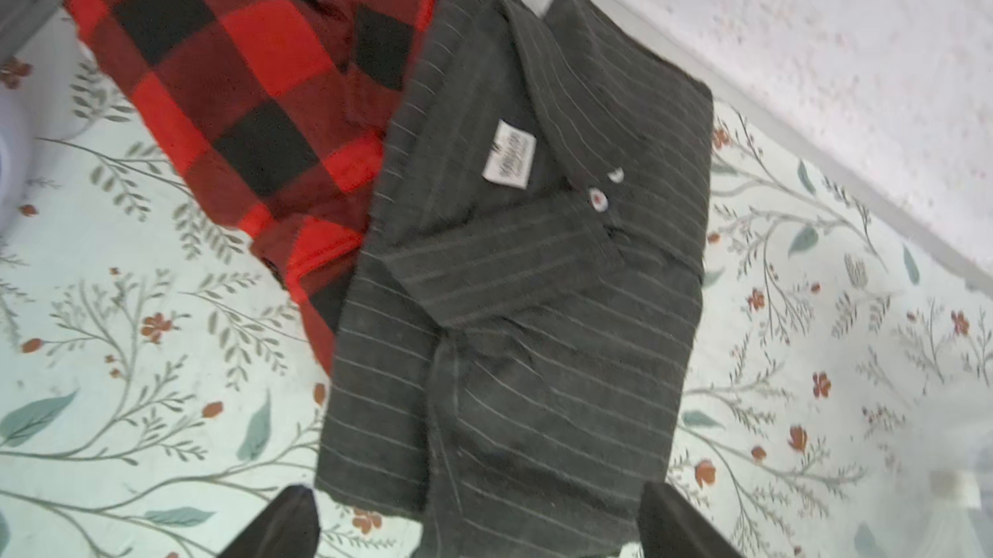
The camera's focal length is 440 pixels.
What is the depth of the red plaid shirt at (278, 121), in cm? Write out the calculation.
Physical size ≈ 15.5 cm
Edges: (189, 186), (433, 10)
Apparent size = √((433 - 189)² + (186 - 10)²) = 301 px
Distance = focal length × physical size / apparent size = 440 × 15.5 / 301 = 22.7 cm
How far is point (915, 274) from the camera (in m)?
0.323
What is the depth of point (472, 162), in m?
0.226
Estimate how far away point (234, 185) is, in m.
0.203
